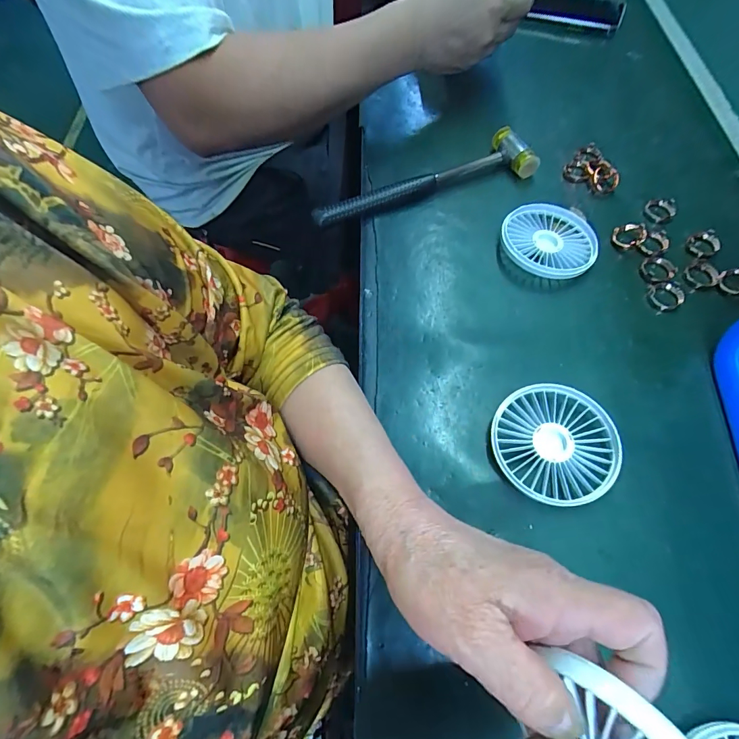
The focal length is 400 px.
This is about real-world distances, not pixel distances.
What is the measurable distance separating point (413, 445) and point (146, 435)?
0.653 ft

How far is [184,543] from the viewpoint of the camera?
0.562 feet

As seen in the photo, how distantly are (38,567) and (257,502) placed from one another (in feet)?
0.289

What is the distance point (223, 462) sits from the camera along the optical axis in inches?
7.19

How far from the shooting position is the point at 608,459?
0.947 ft

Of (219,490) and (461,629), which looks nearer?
(461,629)

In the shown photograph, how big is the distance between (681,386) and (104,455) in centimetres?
39.7

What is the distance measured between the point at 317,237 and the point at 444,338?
1.384ft

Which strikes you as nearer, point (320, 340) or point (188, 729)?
point (188, 729)

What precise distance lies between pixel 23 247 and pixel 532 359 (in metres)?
0.321

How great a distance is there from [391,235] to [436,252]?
0.168ft

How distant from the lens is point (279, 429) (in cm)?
24.6

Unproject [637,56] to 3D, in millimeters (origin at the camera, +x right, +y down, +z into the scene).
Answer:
(364, -426, 540)

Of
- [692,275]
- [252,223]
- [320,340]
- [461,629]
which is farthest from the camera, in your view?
[252,223]

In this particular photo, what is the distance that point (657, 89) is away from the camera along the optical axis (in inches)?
19.88

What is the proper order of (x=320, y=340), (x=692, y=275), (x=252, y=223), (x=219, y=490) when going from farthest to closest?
1. (x=252, y=223)
2. (x=692, y=275)
3. (x=320, y=340)
4. (x=219, y=490)

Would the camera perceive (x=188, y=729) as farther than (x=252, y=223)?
No

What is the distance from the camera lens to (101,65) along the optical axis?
0.363 metres

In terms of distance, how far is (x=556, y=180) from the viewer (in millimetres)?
439

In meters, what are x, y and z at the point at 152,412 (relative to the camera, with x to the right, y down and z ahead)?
(-0.087, 0.017, 0.159)

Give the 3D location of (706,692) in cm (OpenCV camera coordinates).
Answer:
(19.9, 19.1, 23.4)

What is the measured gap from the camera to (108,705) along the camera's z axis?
0.475 ft

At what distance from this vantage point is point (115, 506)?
0.149 metres
